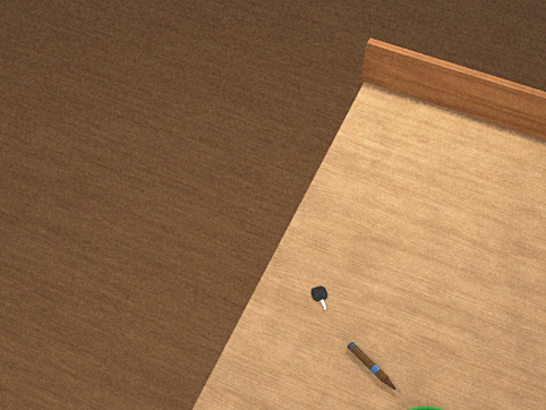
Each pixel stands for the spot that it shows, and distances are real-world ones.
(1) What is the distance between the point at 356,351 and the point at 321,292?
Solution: ~13.1 cm
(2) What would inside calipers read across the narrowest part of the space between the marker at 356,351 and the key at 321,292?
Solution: ~7.8 cm
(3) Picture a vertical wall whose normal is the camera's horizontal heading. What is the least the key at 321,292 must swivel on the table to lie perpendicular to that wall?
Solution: ~19°
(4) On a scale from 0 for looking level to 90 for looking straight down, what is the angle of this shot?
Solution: ~52°
